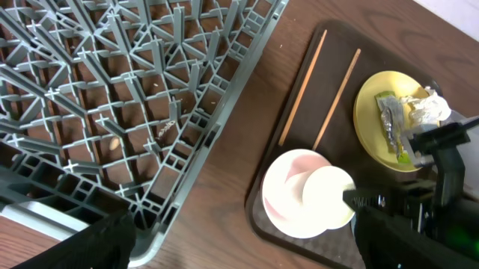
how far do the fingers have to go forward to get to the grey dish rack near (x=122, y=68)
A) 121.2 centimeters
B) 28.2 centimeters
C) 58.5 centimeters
B
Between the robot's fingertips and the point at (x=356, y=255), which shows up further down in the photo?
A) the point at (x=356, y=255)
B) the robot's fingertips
A
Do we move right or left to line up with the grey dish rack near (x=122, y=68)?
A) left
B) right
A
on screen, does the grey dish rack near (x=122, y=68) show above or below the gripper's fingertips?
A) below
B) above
B
